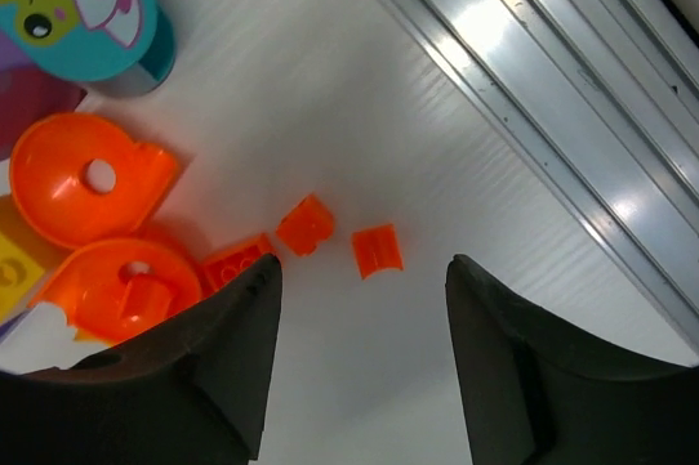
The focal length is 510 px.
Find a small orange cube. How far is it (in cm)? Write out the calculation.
Pixel: (377, 247)
Endpoints: (356, 256), (399, 246)
Size in the image = √((399 − 356)² + (256 − 246)²) = 44 px
True size ≈ 1.6 cm
Depth = focal length × true size ÷ size in the image = 510 × 1.6 ÷ 44 = 18.5 cm
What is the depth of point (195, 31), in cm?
17.3
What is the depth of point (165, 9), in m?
0.17
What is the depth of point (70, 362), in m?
0.20
